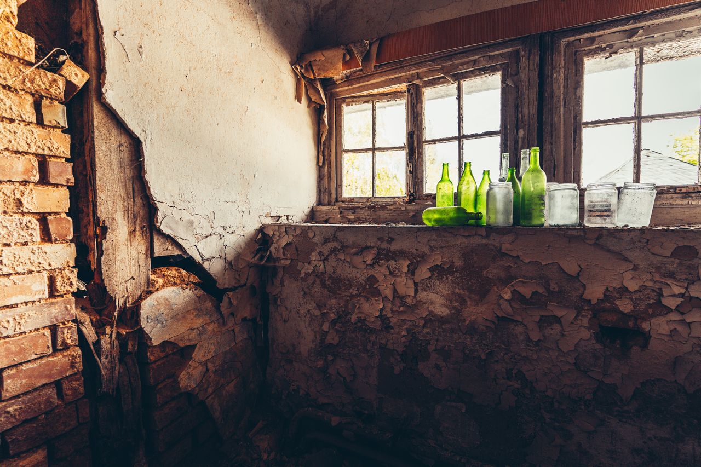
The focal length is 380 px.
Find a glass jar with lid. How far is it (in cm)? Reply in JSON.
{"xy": [500, 204], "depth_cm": 136.6}
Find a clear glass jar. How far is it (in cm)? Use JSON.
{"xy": [636, 204], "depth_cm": 128.9}
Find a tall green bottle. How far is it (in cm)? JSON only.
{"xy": [533, 192], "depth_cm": 137.9}
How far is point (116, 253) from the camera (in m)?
1.238
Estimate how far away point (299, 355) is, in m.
1.670
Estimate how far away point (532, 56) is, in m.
1.682
